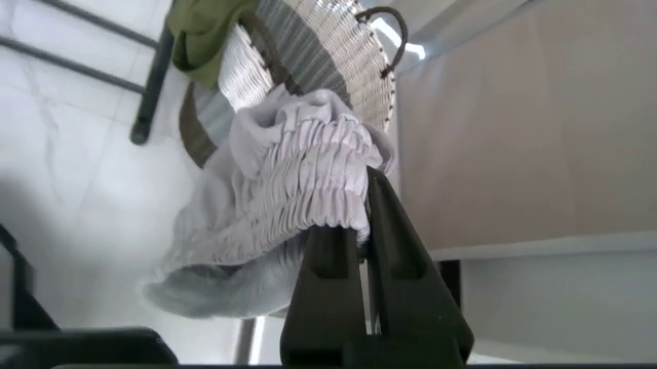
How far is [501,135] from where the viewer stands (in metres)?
1.032

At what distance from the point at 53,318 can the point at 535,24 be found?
1.503 metres

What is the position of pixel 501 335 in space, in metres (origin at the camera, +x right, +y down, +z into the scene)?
(0.506, 0.434, 0.947)

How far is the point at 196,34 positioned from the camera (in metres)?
0.492

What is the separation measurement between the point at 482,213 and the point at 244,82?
81.4 centimetres

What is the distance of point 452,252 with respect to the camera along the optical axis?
3.436 feet

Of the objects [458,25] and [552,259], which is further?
[458,25]

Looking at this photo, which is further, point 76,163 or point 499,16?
point 499,16

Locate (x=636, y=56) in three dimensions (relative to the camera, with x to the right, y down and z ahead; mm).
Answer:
(778, -325, 816)

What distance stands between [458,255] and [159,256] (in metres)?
0.852

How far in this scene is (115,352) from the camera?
287 mm

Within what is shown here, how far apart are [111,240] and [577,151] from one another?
3.866ft

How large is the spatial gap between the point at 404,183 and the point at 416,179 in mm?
50

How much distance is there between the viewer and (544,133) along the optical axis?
3.067ft

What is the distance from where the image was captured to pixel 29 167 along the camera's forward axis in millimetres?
688

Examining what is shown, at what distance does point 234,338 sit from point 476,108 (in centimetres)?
103.3

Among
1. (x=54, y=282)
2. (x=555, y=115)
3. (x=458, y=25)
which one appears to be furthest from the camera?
(x=458, y=25)

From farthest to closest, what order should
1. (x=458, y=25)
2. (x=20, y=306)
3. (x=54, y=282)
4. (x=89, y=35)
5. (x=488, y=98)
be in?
1. (x=458, y=25)
2. (x=488, y=98)
3. (x=89, y=35)
4. (x=54, y=282)
5. (x=20, y=306)

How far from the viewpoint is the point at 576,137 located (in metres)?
0.873

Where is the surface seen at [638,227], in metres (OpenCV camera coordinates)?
(0.706, 0.093, 0.738)

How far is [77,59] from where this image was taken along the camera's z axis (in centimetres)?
76.9

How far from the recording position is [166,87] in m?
0.866

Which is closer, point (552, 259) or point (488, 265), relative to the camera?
point (552, 259)
